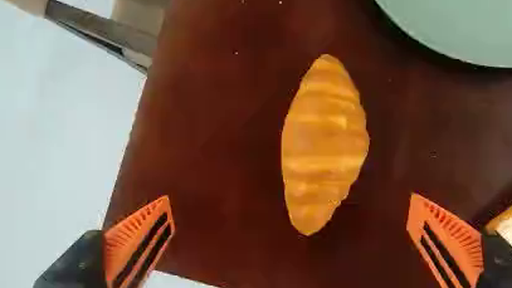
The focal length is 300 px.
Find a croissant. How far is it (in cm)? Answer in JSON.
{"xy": [323, 136], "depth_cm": 21.2}
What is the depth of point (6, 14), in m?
1.099
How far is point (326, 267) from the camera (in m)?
0.245
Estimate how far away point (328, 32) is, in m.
0.265
